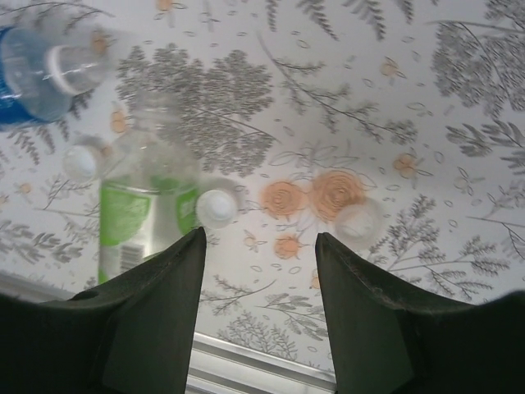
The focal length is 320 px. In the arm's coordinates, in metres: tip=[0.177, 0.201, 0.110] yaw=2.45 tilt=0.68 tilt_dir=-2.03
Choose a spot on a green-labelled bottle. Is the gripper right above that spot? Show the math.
Green-labelled bottle: at (144, 209)
Spot straight below the gripper: (286, 194)
Offset right in the image ≈ -0.082 m
Offset up in the image ≈ -0.001 m
Image right, in the arm's axes = (cos(yaw), sin(yaw)) = (cos(2.45), sin(2.45)) = (-0.770, 0.638)
Image up, in the arm's axes = (-sin(yaw), cos(yaw)) = (-0.638, -0.770)
Move = offset right · image right + offset up · image up = -0.082 · (-0.770, 0.638) + (-0.001) · (-0.638, -0.770) = (0.064, -0.052) m
Goal = tip + move = (0.177, 0.201) + (0.064, -0.052) = (0.241, 0.149) m
Length of the move = √(0.064² + (-0.052)²) = 0.082 m
Lined up (within 0.02 m)? 0.082 ≥ 0.02, so no
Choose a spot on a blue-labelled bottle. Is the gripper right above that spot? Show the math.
Blue-labelled bottle: at (37, 78)
Spot straight below the gripper: (286, 194)
Offset right in the image ≈ -0.166 m
Offset up in the image ≈ 0.082 m
Image right, in the arm's axes = (cos(yaw), sin(yaw)) = (cos(2.45), sin(2.45)) = (-0.770, 0.638)
Image up, in the arm's axes = (-sin(yaw), cos(yaw)) = (-0.638, -0.770)
Move = offset right · image right + offset up · image up = -0.166 · (-0.770, 0.638) + 0.082 · (-0.638, -0.770) = (0.076, -0.169) m
Goal = tip + move = (0.177, 0.201) + (0.076, -0.169) = (0.253, 0.032) m
Length of the move = √(0.076² + (-0.169)²) = 0.185 m
Lined up (within 0.02 m)? 0.185 ≥ 0.02, so no
